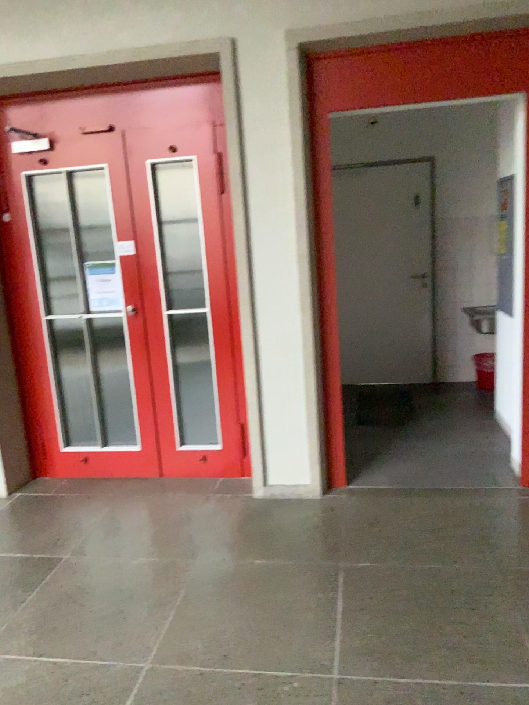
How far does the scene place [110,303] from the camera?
358 centimetres

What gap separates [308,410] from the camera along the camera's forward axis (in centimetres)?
331

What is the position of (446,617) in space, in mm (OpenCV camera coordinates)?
(701, 1042, 2238)

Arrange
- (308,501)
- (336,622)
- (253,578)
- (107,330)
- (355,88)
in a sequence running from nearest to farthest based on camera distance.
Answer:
1. (336,622)
2. (253,578)
3. (355,88)
4. (308,501)
5. (107,330)

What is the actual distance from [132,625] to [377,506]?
1445mm

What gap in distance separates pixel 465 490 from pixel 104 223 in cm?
259

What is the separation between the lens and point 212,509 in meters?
3.28

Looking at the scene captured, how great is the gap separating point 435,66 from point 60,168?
2155 mm

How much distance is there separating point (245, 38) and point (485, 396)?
10.8 ft

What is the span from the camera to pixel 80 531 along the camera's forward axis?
3113mm

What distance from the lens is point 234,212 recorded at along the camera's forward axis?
312 centimetres

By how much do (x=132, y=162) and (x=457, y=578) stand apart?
2.74 meters

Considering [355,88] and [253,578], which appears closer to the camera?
[253,578]

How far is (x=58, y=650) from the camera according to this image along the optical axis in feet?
7.25

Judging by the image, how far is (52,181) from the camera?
3.48 meters

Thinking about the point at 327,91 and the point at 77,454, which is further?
the point at 77,454

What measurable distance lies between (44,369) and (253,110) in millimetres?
2028

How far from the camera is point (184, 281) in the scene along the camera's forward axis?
3.50 meters

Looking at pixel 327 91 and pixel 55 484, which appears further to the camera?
pixel 55 484

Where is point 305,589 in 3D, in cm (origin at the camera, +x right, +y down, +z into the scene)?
(18, 104, 248)

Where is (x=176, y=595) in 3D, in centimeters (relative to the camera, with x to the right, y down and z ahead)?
(-37, 107, 250)

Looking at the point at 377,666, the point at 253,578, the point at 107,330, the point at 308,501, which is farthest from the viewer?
the point at 107,330

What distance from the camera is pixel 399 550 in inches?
107
